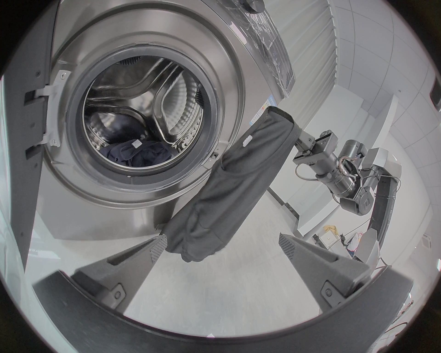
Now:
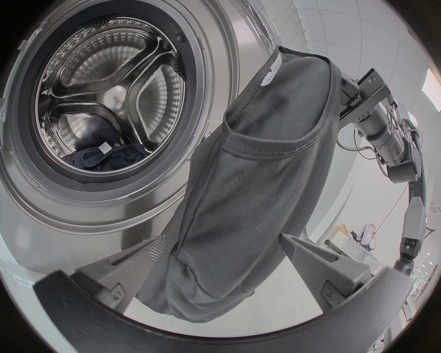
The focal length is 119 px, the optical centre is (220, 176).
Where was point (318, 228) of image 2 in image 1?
[308, 223]
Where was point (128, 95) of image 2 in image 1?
[155, 99]
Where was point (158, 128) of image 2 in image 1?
[177, 124]
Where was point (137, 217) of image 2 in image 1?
[163, 198]
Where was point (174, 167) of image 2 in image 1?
[193, 169]
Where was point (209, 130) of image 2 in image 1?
[218, 146]
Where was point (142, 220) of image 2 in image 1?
[166, 200]
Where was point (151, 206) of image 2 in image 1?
[175, 190]
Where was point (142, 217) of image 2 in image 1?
[167, 198]
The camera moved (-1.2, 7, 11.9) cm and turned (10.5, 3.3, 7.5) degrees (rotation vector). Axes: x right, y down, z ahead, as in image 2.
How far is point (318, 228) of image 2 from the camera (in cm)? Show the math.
Match in image 1: (308, 223)
Lens distortion: too large to triangulate
Depth ≈ 117.6 cm
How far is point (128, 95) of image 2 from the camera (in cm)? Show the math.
Match in image 1: (155, 99)
Lens distortion: too large to triangulate
Depth ≈ 26.8 cm
